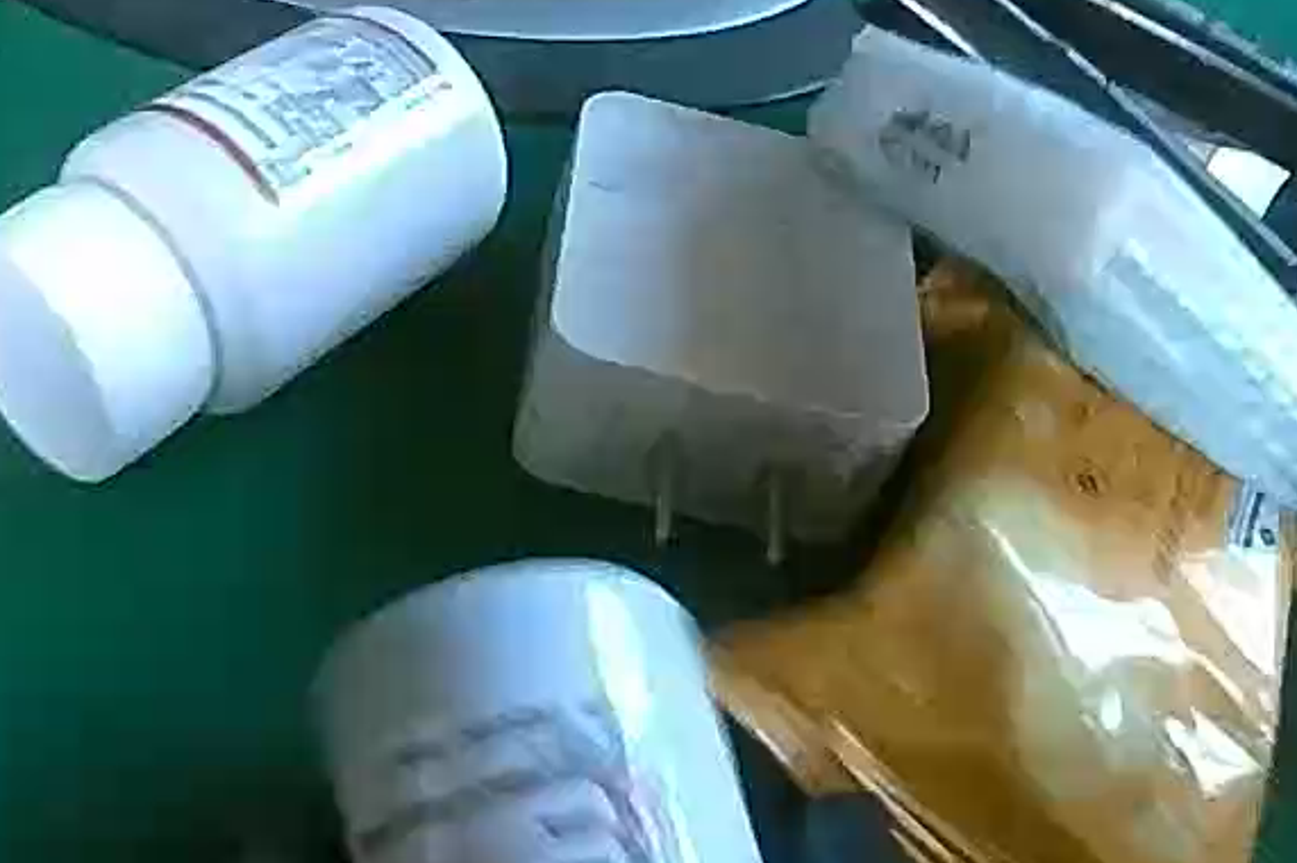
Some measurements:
Prompt: In a Ken Burns effect going from the yellow packet at (1032, 723) to the white plug adapter, does the view drift right or left?
Response: left

Prompt: A puck slides from the yellow packet at (1032, 723) horizontally toward the left border of the image. Will it go over the image's central vertical line?
Response: yes

